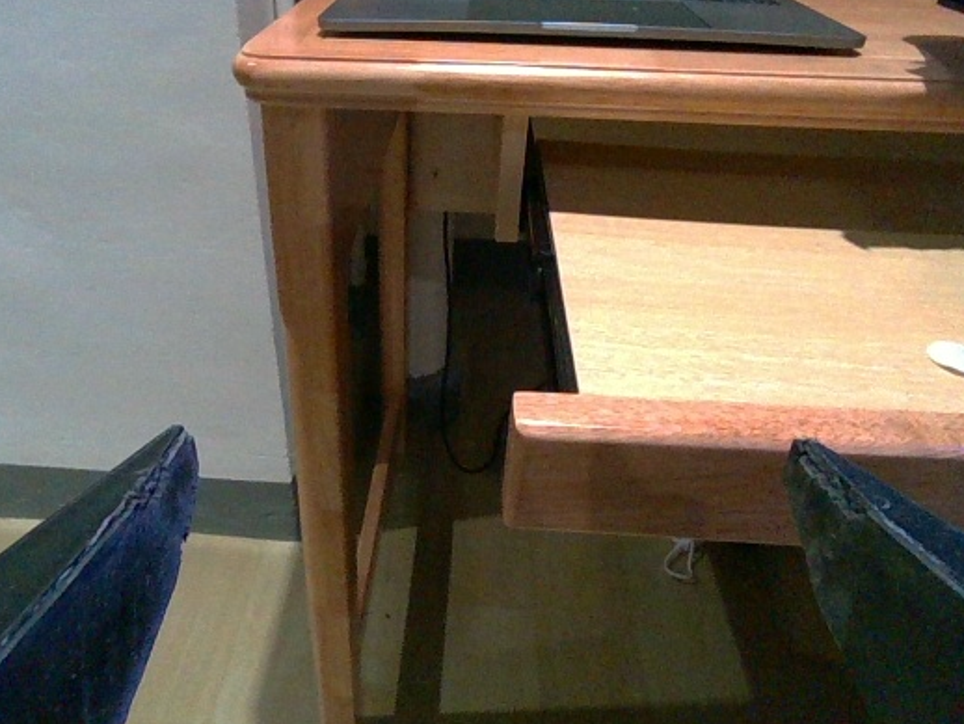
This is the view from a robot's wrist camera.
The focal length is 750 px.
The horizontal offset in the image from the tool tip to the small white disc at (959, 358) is 0.206m right.
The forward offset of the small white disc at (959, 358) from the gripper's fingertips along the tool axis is 0.167m.
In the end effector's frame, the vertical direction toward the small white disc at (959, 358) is down.
